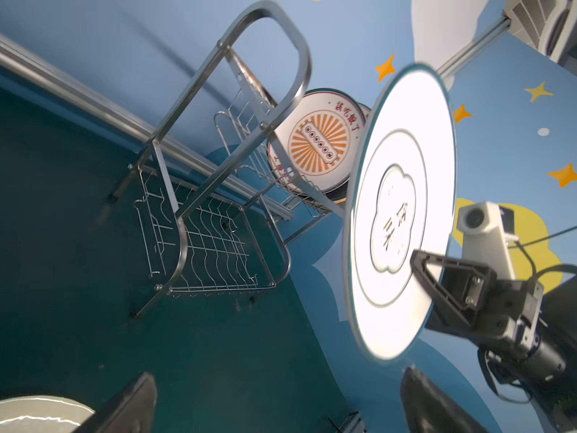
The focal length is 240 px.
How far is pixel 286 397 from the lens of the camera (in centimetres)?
51.4

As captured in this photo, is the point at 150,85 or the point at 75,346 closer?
the point at 75,346

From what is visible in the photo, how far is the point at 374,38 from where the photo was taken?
2.144ft

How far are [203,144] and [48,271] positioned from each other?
43.6cm

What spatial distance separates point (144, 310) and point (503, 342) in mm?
430

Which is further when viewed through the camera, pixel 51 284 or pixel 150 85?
pixel 150 85

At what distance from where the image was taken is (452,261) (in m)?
0.23

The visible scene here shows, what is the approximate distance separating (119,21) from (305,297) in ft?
2.66

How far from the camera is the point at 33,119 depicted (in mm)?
406

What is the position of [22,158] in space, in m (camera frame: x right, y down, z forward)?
(-0.399, -0.081, 0.354)

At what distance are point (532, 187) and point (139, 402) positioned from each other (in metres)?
0.91

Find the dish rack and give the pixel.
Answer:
[199,232]

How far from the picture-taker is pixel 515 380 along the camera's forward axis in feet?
0.79

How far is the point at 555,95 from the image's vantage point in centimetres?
69.3

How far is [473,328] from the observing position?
217 mm

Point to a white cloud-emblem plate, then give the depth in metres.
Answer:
(401, 214), 0.205 metres

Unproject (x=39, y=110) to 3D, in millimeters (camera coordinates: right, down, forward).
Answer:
(-438, -174, 425)

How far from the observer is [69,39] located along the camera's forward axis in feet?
1.33

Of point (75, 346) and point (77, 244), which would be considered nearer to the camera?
point (75, 346)
